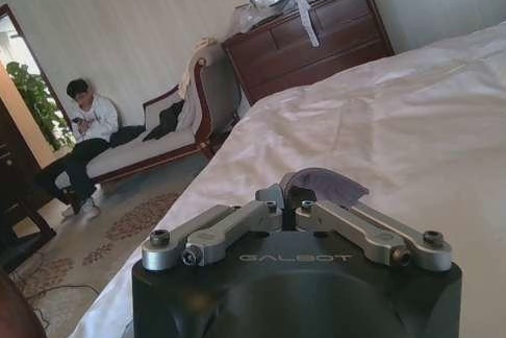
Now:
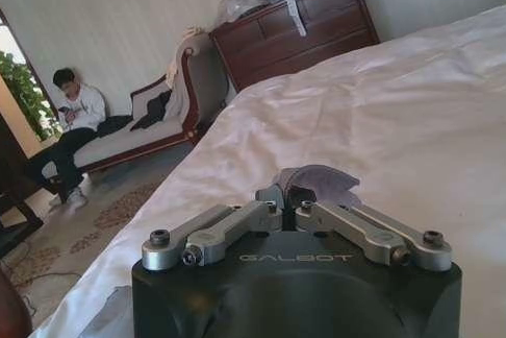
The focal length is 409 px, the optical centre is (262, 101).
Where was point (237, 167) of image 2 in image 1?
[255, 182]
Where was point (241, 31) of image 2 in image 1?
[253, 42]
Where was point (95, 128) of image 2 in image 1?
[108, 139]
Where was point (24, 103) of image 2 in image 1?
[38, 114]
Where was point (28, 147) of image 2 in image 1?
[42, 157]
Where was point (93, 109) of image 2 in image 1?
[105, 119]
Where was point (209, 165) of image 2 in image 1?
[226, 180]
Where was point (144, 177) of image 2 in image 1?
[156, 188]
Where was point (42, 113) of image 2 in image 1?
[55, 123]
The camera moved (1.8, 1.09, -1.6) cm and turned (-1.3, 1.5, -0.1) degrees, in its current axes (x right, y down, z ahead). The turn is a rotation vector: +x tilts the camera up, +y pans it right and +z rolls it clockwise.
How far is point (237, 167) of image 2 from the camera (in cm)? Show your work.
In image 1: (255, 182)
Lens distortion: small
With the camera's turn undone = (255, 182) rotated by (1.3, -1.5, 0.1) degrees = (244, 172)
Shift in x = 244 - 237 = 7 px, too small to triangulate
Depth: about 90.1 cm
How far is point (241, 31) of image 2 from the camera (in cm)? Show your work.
In image 1: (253, 42)
Lens distortion: small
With the camera's turn undone = (253, 42) rotated by (1.3, -1.5, 0.1) degrees = (242, 32)
Shift in x = 242 - 241 = 1 px, too small to triangulate
Depth: about 312.6 cm
